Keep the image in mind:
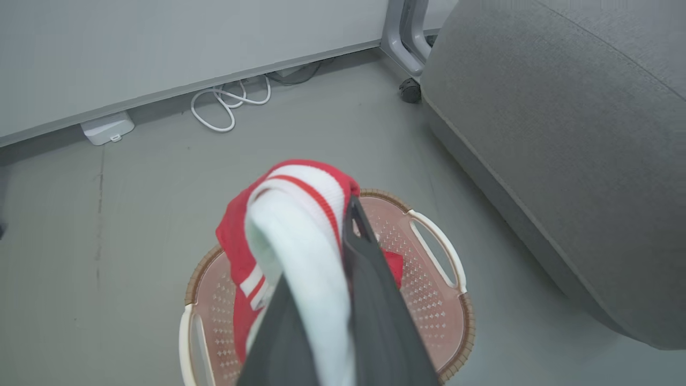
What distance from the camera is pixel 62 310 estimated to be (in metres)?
0.391

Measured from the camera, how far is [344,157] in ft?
1.940

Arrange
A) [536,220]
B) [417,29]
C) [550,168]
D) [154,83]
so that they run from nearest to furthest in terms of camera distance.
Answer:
1. [550,168]
2. [536,220]
3. [154,83]
4. [417,29]

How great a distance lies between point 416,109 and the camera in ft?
2.265

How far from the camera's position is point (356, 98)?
69.8cm

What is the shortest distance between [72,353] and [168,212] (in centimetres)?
25.2

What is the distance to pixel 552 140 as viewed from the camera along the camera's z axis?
33.0cm

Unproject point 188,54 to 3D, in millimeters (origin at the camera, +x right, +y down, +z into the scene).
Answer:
(-315, -265, 521)

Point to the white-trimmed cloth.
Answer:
(300, 214)

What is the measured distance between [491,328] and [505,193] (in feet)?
0.731

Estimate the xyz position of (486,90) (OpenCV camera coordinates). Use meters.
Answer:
(0.217, -0.144, 0.397)

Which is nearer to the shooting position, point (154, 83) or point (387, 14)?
point (154, 83)

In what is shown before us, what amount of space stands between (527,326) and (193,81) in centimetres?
80.1

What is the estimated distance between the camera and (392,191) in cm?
55.3

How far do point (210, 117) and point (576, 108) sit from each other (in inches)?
26.87

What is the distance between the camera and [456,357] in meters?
0.264

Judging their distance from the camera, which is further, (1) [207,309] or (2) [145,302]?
(2) [145,302]

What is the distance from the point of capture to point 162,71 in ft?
1.705
